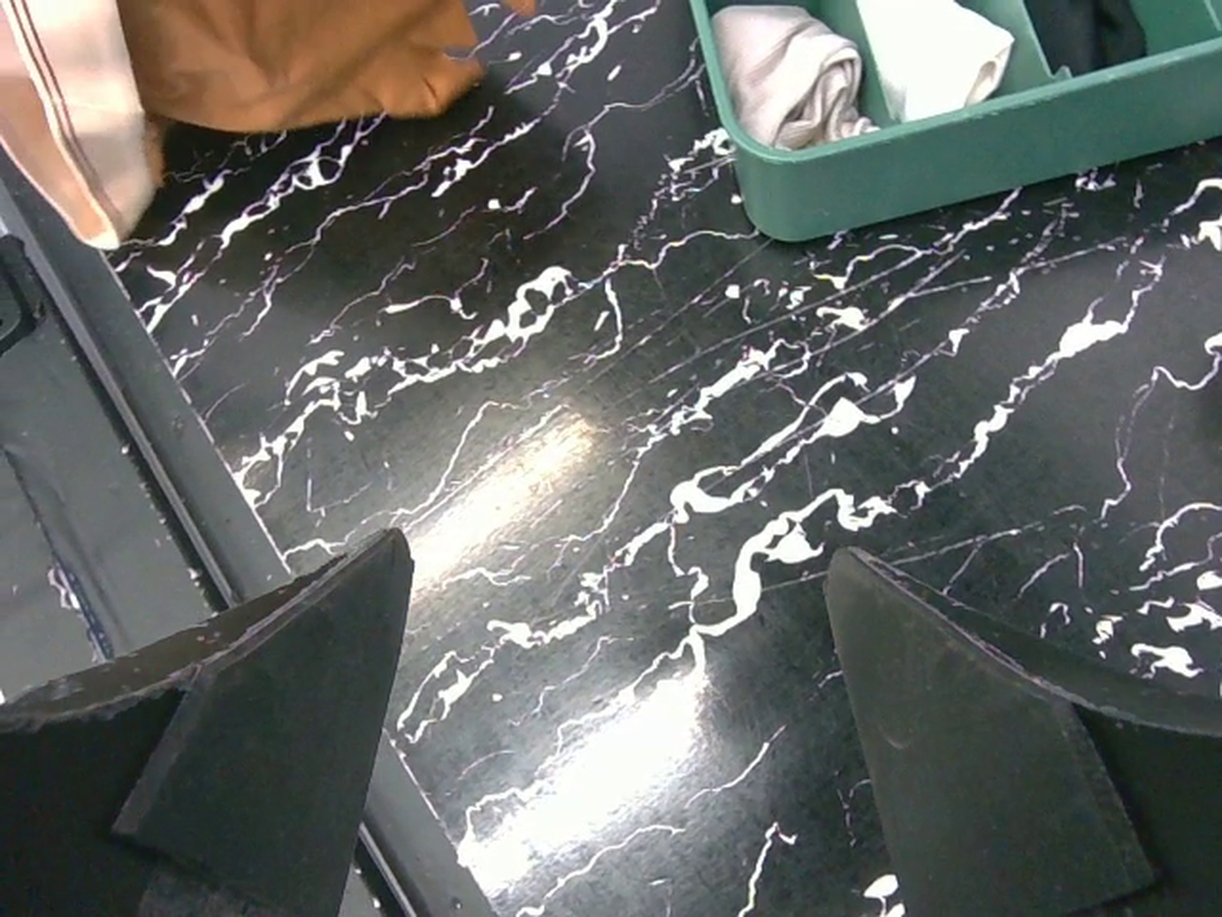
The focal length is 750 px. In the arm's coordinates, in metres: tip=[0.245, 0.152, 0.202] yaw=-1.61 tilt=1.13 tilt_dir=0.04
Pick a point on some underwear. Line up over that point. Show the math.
Underwear: pixel (287, 58)
Going straight down, the gripper lands at: (690, 616)
Offset right in the image ~ -0.167 m
Offset up in the image ~ 0.246 m
Image right, in the arm's axes = (cos(yaw), sin(yaw)) = (cos(-1.61), sin(-1.61)) = (-0.039, -0.999)
Image up, in the arm's axes = (-sin(yaw), cos(yaw)) = (0.999, -0.039)
Move = offset right * image right + offset up * image up = -0.167 * (-0.039, -0.999) + 0.246 * (0.999, -0.039) = (0.252, 0.157) m
New position = tip + move = (0.245, 0.152) + (0.252, 0.157) = (0.497, 0.309) m
Length of the move = sqrt(0.252**2 + 0.157**2) = 0.297 m
Lined up to begin with (within 0.02 m)? 0.297 >= 0.02, so no
